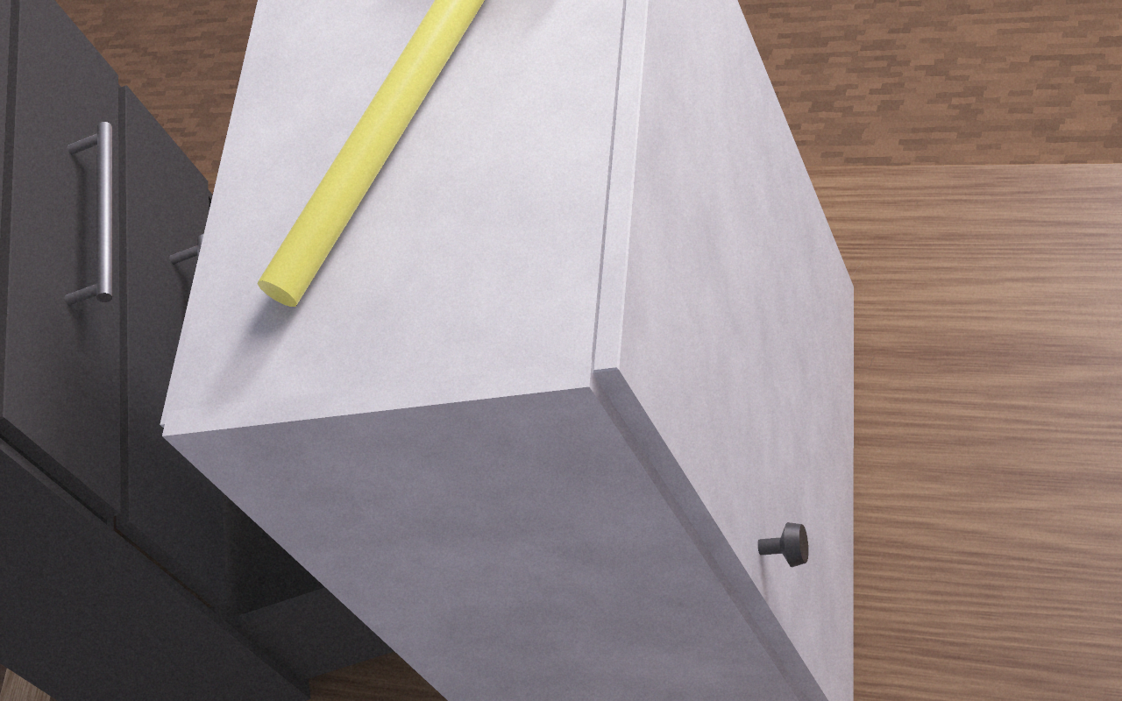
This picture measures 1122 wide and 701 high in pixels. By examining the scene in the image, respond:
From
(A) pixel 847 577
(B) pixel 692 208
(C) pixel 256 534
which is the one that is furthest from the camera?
(C) pixel 256 534

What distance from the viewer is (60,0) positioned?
3.724 m

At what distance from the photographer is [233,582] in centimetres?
157.6

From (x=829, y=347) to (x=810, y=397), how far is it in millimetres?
97

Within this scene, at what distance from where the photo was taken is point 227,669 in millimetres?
1439

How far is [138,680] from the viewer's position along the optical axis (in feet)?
4.699

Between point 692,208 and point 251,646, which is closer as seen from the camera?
point 692,208

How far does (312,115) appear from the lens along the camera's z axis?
107.9 centimetres

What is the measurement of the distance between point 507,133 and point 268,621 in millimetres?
560

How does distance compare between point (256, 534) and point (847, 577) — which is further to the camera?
point (256, 534)

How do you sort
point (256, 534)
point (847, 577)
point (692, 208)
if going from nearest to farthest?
point (692, 208)
point (847, 577)
point (256, 534)

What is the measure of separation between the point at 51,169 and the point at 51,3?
0.576 feet

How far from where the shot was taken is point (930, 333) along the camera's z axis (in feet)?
4.846

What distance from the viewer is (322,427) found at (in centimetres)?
96.2

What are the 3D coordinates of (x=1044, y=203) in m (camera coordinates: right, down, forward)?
(0.401, -0.122, 1.504)

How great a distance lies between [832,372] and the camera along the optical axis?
4.588ft

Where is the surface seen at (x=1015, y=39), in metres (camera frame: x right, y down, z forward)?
(0.701, -0.479, 2.798)

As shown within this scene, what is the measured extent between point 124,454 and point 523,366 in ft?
1.606

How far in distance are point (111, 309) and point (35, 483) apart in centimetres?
20.1

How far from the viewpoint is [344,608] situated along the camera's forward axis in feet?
4.657

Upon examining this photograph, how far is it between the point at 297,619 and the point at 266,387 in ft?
1.595

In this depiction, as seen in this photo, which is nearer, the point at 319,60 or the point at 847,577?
the point at 319,60

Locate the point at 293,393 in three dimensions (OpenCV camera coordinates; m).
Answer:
(-0.143, 0.023, 0.969)
